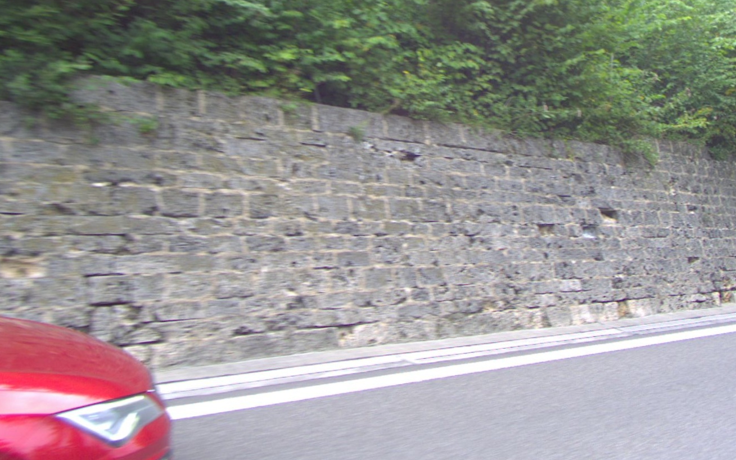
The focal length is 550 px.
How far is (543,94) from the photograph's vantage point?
355 inches

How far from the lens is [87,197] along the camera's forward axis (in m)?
5.26

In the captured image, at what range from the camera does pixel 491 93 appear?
8.31m

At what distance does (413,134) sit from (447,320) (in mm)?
2449

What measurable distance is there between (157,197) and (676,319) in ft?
26.0

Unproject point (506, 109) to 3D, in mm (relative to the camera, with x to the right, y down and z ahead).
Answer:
(2187, -1826, 8740)

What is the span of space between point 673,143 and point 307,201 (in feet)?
28.0

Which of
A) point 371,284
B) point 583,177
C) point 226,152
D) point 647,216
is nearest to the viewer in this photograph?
point 226,152

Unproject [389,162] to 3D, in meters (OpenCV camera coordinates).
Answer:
(0.28, -0.85, 7.27)

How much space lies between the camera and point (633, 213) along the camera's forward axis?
9902 millimetres

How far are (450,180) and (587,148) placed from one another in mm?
3340

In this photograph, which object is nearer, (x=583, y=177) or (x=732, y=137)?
(x=583, y=177)

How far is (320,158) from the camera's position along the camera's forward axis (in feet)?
22.0

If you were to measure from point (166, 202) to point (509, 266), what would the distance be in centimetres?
475

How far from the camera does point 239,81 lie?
21.8ft

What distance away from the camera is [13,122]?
5051 millimetres

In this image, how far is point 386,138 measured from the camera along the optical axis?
7.33 meters

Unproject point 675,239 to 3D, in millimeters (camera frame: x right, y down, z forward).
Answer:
(5760, 167, 10462)

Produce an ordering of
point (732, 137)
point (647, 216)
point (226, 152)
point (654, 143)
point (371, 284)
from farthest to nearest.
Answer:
point (732, 137) → point (654, 143) → point (647, 216) → point (371, 284) → point (226, 152)

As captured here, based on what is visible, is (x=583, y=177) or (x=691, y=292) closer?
(x=583, y=177)

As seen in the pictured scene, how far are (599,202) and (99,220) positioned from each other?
7.73 meters

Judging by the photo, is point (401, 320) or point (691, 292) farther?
point (691, 292)

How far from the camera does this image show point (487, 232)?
25.9 feet
